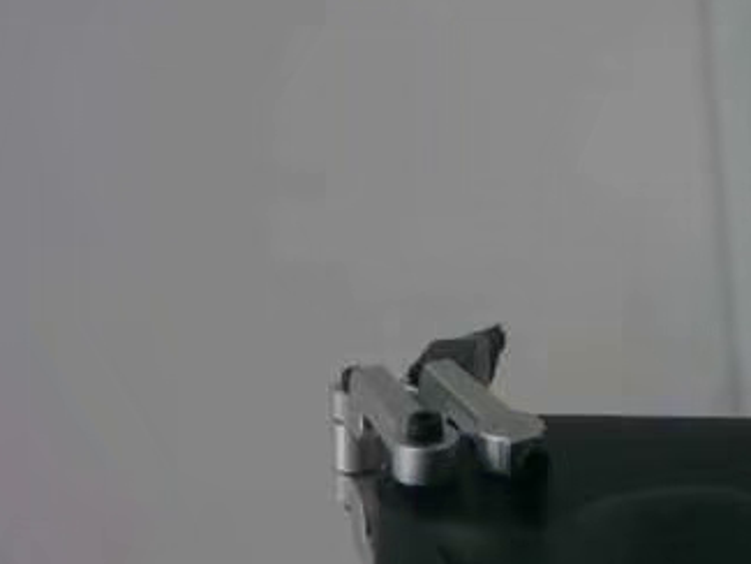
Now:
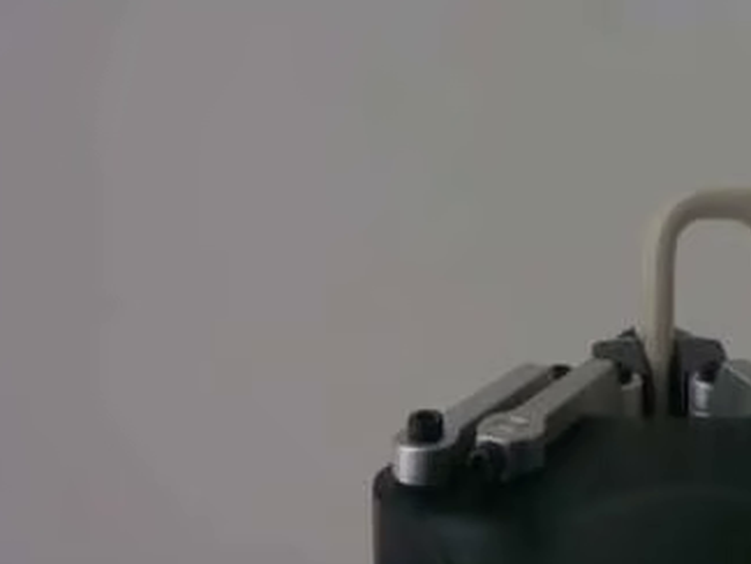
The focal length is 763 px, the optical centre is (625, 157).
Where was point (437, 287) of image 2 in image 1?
[126, 46]
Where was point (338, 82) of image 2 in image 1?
out of view
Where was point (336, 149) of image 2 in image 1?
out of view
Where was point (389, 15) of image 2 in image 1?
out of view
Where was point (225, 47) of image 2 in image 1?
out of view
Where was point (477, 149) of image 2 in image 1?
out of view
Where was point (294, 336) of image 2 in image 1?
out of view
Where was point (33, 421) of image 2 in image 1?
out of view
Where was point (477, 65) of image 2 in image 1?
out of view
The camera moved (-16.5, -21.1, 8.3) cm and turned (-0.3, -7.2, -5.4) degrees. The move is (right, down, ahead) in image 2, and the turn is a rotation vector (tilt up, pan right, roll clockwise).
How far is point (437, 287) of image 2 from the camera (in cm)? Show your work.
Same point in image 1: (126, 46)
Lens distortion: small
Without the rotation = (126, 46) rotated by (0.3, 7.2, 5.4) degrees = (264, 11)
Disparity in y = 11 - 287 = -276 px
Pixels from centre = 11 - 157 = -146 px
Depth = (focal length × move down - pixels from centre × move ahead) / disparity = (763 × (-21.1) - (-146) × 8.3) / (-276) = (-16099.3 - (-1211.8)) / (-276) = -14887.5 / (-276) = 53.9 cm
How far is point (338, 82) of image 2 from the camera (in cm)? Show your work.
Same point in image 1: out of view, so can't triangulate
Depth by eye ≈ 53.7 cm
